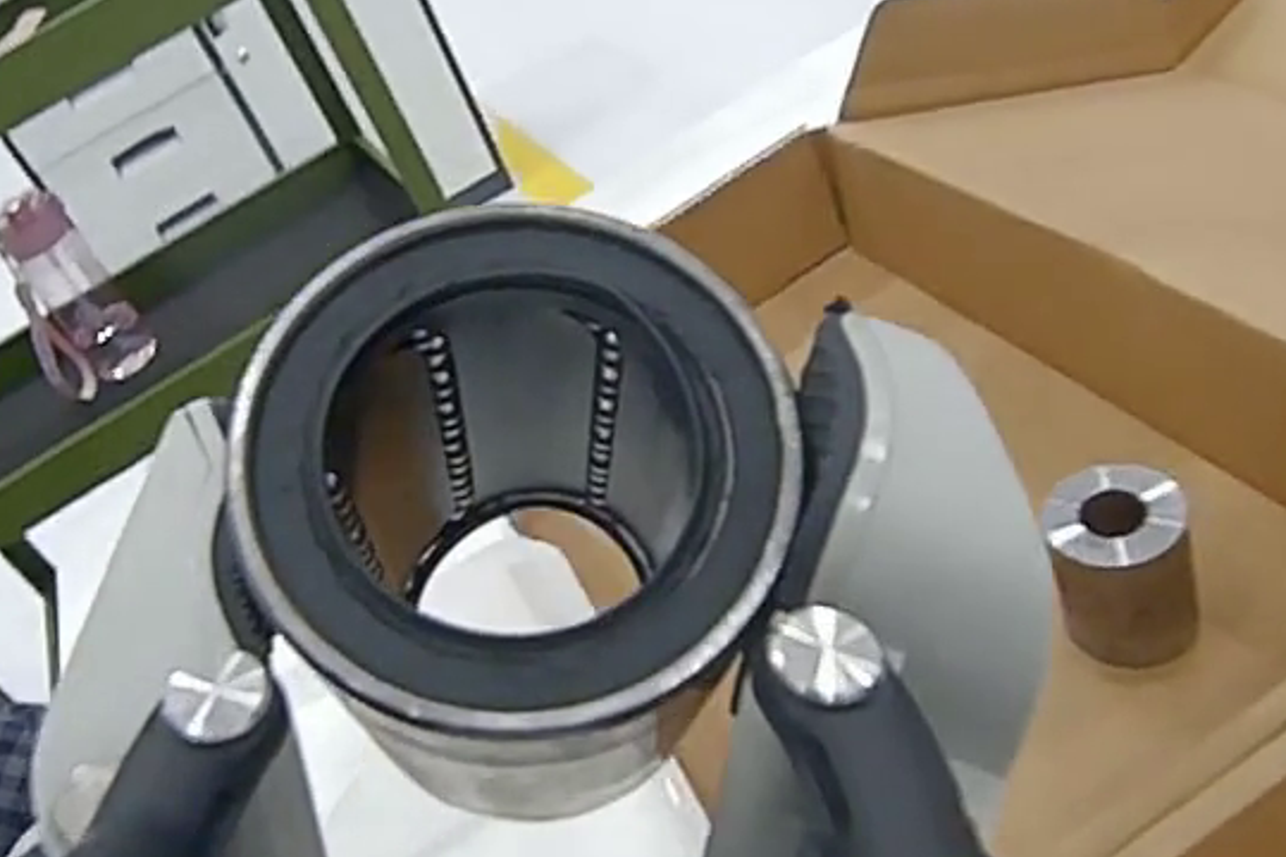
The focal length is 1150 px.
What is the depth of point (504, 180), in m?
2.200
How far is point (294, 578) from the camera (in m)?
0.100
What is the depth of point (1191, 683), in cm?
32.4
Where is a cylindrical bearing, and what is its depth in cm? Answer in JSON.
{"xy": [1120, 519], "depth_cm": 32.7}
